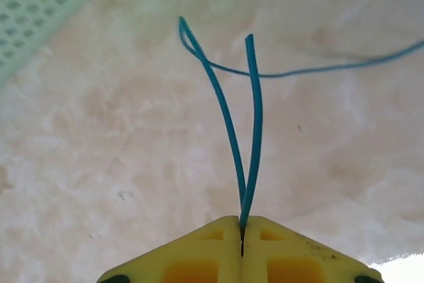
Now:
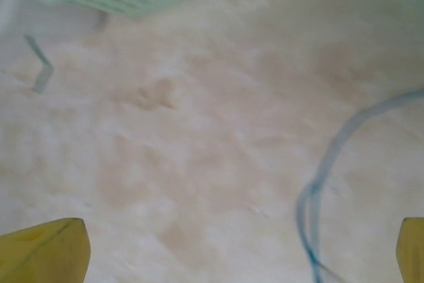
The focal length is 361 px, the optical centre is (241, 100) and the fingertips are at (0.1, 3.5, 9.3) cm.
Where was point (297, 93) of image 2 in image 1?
[83, 136]
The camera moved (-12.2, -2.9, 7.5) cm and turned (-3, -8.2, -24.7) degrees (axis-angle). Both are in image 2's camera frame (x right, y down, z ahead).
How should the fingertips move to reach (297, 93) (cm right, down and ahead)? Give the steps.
Same point in image 1: (83, 136)
Lens distortion: small
Corrected for the turn = (83, 136) rotated by (3, 8.2, 24.7) degrees = (143, 61)
Disparity in x = 143 − 297 = -154 px
Pixels from centre = 143 − 241 = -98 px
Depth = (focal length × move right − pixels from centre × move ahead) ÷ disparity = (361 × (-12.2) − (-98) × 7.5) ÷ (-154) = (-4404.2 − (-735)) ÷ (-154) = -3669.2 ÷ (-154) = 23.8 cm
Right of the camera = (x − centre x) × depth ÷ focal length = (297 − 241) × 23.8 ÷ 361 = 3.7 cm
Down from the camera = (y − centre y) × depth ÷ focal length = (93 − 100) × 23.8 ÷ 361 = -0.5 cm
From the fingertips = (right, down, depth) − fingertips = (3.7, -0.5, 23.8) − (0.1, 3.5, 9.3) = (3.6, -4.0, 14.5) cm
If I closed now, would that point be between the fingertips? no
